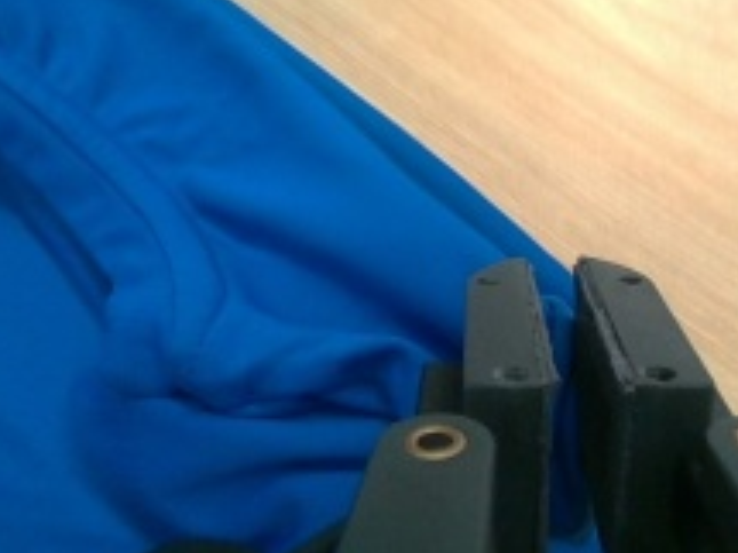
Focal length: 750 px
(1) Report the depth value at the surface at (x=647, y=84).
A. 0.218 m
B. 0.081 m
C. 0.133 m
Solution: A.
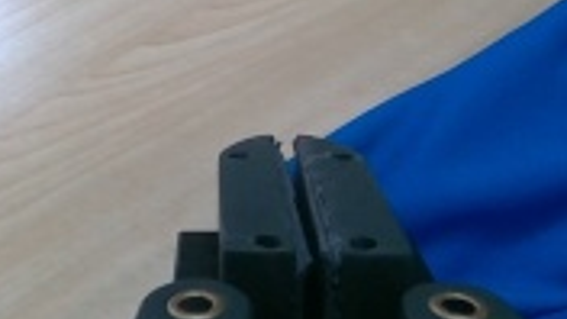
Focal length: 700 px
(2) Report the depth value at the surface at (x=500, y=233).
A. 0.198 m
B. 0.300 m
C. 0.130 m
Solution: A.
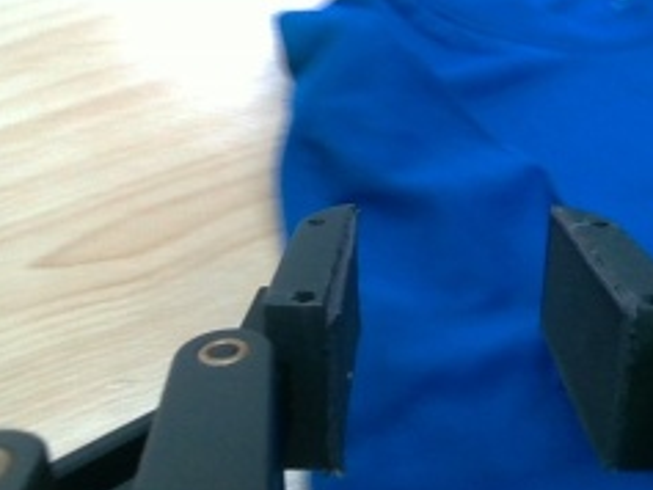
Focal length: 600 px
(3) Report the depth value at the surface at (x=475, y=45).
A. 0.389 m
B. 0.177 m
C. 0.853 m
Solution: B.
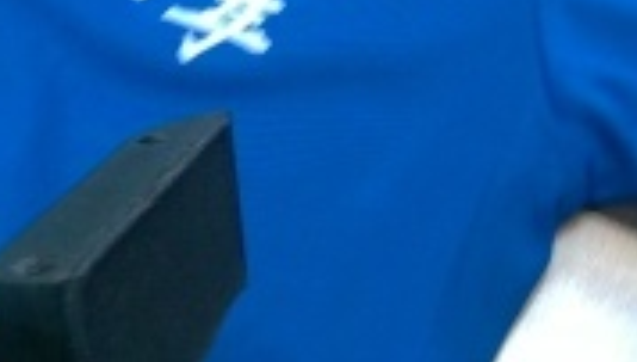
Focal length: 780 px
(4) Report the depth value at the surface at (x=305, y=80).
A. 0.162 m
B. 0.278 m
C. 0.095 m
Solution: A.
